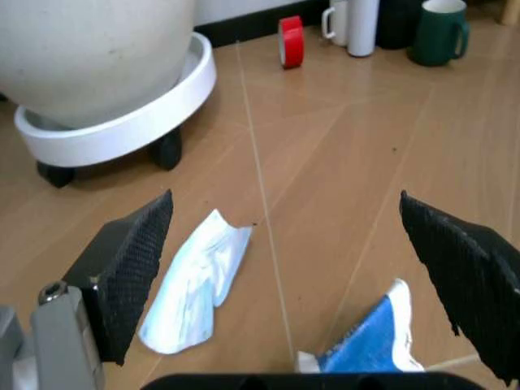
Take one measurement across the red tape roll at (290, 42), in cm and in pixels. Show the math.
True span ≈ 6.3 cm
Edge pixels: (279, 42), (303, 42)
Apparent span = 303 − 279 = 24 px
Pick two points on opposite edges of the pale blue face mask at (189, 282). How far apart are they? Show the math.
True span ≈ 7.7 cm
Edge pixels: (167, 272), (224, 298)
Apparent span = √((224 − 167)² + (298 − 272)²) = 63 px
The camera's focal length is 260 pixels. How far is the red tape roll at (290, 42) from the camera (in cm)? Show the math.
Distance from the camera = focal length × true span ÷ apparent span = 260 × 6.3 ÷ 24 = 68.2 cm
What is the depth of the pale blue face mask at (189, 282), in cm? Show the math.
Distance from the camera = focal length × true span ÷ apparent span = 260 × 7.7 ÷ 63 = 31.8 cm
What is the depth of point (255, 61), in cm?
77.3
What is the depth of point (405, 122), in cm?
50.4
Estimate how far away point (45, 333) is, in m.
0.062
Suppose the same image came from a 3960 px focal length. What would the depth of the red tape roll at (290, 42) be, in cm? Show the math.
Distance from the camera = focal length × true span ÷ apparent span = 3960 × 6.3 ÷ 24 = 1039.5 cm
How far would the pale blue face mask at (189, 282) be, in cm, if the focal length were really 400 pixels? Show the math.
Distance from the camera = focal length × true span ÷ apparent span = 400 × 7.7 ÷ 63 = 48.9 cm
